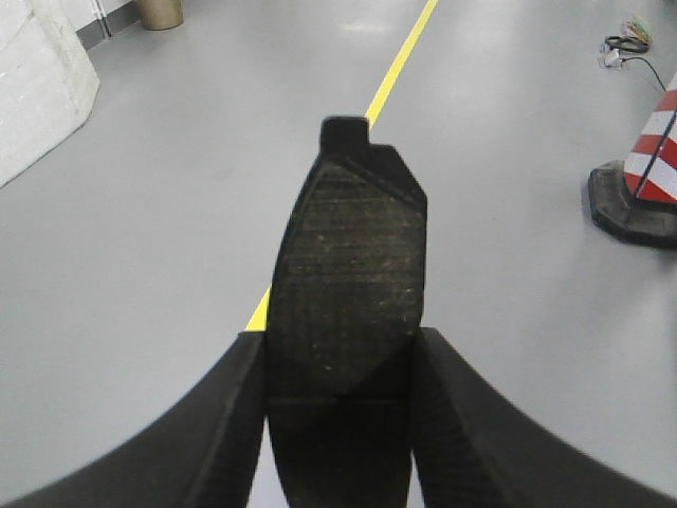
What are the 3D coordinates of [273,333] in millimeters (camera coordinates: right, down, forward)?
(-14, 21, 114)

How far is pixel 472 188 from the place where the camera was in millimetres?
1801

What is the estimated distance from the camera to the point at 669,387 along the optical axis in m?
1.210

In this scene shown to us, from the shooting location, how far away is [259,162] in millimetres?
1983

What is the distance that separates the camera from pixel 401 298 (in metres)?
0.115

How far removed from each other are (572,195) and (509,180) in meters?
0.208

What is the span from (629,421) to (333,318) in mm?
1282

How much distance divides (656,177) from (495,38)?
1527mm

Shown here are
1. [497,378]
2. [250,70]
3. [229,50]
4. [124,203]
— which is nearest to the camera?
[497,378]

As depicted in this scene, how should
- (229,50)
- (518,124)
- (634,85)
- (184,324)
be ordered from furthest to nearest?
(229,50) → (634,85) → (518,124) → (184,324)

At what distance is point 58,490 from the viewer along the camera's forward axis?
65mm

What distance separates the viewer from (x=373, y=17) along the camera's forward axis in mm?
3103

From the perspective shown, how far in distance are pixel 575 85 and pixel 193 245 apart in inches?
70.82

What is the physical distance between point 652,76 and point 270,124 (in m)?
1.716

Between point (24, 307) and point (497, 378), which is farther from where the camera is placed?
point (24, 307)

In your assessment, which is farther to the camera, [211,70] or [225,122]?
[211,70]

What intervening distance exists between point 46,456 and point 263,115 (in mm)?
1533

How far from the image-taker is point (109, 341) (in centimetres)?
137.4

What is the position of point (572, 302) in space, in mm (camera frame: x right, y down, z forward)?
(634, 173, 1411)

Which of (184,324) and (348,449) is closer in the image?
(348,449)

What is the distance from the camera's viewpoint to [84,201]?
185.4 centimetres

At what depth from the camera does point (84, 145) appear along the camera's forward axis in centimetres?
215.7

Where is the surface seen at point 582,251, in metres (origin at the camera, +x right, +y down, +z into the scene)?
(0.726, 0.041, 1.553)
